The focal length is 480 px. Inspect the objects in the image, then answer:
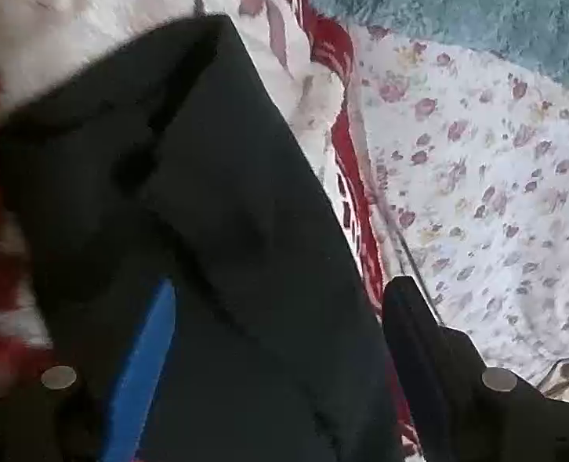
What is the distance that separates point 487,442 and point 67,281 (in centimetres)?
12.9

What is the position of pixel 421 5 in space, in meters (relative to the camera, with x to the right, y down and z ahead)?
(0.139, -0.223, 0.431)

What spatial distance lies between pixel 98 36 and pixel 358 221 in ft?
1.305

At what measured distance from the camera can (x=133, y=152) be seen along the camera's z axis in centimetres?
16.3

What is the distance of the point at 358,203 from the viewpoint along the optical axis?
539mm

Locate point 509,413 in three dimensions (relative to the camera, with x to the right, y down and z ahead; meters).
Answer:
(0.038, 0.032, 0.073)

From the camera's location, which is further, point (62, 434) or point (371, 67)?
point (371, 67)

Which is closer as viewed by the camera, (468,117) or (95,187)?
(95,187)

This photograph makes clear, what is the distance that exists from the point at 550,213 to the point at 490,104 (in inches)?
10.13

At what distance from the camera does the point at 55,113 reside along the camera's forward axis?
0.140 metres

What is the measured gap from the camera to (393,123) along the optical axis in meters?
0.550

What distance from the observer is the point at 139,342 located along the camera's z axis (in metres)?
0.091

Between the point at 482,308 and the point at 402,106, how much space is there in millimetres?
449

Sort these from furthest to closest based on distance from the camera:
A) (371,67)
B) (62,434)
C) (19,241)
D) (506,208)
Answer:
1. (506,208)
2. (371,67)
3. (19,241)
4. (62,434)

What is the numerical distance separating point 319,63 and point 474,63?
0.853ft

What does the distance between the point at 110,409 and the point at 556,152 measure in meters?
0.709

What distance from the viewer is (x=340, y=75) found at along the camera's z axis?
38.2 cm

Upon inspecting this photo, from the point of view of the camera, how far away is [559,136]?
604 millimetres

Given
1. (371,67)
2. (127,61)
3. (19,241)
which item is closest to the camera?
(19,241)

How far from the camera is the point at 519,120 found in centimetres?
58.3

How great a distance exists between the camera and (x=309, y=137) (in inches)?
11.92

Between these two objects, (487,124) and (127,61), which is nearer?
(127,61)

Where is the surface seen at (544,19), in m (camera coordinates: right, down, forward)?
(0.318, -0.247, 0.482)
